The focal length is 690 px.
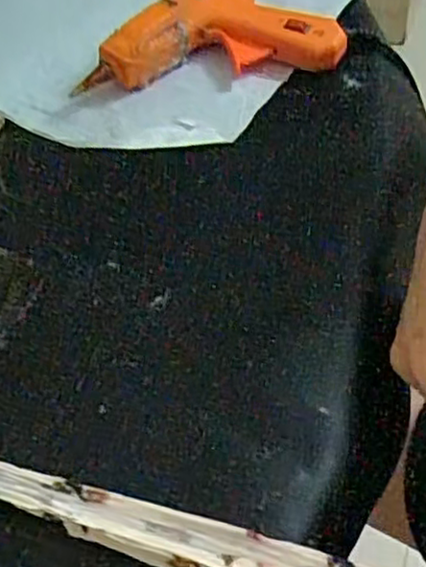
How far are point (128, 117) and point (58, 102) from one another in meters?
0.04

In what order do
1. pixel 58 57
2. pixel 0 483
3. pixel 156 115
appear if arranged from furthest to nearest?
pixel 58 57 → pixel 156 115 → pixel 0 483

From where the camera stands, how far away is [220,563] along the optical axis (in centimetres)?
23.9

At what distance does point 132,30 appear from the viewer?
40.4 cm

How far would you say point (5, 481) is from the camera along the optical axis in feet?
0.87

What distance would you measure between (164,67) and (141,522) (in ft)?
0.90

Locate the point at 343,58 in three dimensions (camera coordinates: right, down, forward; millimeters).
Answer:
(80, -137, 409)

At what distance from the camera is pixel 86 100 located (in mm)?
407

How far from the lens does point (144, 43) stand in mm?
400

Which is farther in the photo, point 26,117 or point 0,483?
point 26,117

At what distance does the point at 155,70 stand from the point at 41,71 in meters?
0.08

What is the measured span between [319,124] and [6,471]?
26.0 cm

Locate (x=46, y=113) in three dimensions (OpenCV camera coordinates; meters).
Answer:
(-0.098, -0.101, 0.409)

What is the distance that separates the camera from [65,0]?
18.58 inches

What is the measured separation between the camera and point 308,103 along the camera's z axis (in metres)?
0.41

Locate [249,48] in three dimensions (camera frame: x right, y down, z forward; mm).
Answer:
(22, -144, 413)

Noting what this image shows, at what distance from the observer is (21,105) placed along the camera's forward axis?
0.41 metres

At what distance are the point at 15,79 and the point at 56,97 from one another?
0.04 meters

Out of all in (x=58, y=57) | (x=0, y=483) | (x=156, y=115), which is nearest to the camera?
(x=0, y=483)

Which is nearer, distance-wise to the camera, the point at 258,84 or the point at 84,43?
the point at 258,84

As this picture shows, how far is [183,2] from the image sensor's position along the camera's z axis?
423 mm

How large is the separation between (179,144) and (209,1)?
0.367ft

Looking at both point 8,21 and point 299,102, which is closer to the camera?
point 299,102
